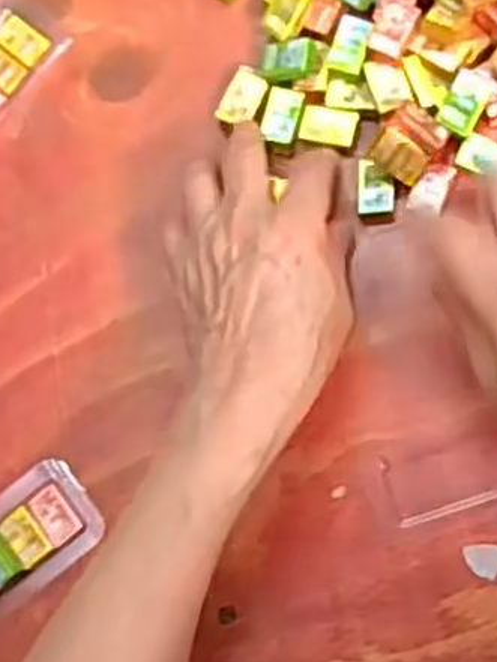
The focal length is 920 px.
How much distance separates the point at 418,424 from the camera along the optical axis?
403 millimetres

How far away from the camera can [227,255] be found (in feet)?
1.247

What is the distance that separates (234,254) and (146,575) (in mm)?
133

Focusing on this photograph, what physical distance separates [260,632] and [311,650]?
0.079ft

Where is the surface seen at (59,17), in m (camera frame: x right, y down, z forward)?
(-0.091, -0.152, 0.487)

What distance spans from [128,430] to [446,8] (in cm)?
23.8

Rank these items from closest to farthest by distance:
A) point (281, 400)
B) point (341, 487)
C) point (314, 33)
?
point (281, 400)
point (341, 487)
point (314, 33)

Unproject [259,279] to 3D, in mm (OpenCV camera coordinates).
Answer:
(5, -20, 371)

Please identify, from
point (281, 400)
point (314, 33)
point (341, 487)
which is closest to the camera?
point (281, 400)

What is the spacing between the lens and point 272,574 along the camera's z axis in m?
0.400

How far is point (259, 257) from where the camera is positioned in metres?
0.373

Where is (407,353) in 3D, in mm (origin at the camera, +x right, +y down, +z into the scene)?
(73, 10, 415)

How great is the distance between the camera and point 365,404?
41.3cm

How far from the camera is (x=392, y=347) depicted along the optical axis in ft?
1.373

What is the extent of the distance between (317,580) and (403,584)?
0.038 meters

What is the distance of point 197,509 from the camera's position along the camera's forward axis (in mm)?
344

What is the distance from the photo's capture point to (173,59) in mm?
473

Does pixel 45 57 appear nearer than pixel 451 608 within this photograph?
No

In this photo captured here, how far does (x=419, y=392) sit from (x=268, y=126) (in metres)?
0.143

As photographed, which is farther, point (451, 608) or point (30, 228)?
point (30, 228)

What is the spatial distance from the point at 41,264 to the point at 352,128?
162 millimetres

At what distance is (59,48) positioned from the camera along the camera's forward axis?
483 millimetres

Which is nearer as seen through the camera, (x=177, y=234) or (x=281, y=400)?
(x=281, y=400)
